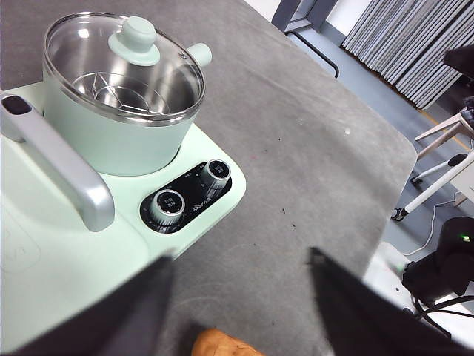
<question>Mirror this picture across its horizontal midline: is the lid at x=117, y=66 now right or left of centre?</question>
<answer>Left.</answer>
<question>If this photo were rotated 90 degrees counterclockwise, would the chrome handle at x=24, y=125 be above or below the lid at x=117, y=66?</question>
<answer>Below.</answer>
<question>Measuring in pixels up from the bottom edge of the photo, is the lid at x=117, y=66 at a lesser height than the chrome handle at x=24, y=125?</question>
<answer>No.</answer>
